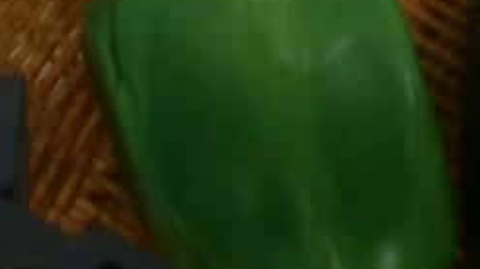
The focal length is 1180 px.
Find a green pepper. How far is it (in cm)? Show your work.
Position in the image: (254, 63)
Edge pixels: (130, 171), (418, 68)
Size in pixels = sqrt((418 - 130)^2 + (171 - 68)^2) = 306 px
Real size: about 5.9 cm
Distance = focal length * real size / size in pixels = 1180 * 5.9 / 306 = 22.8 cm
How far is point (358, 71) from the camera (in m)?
0.223
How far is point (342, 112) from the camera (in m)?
0.221
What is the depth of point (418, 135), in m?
0.222
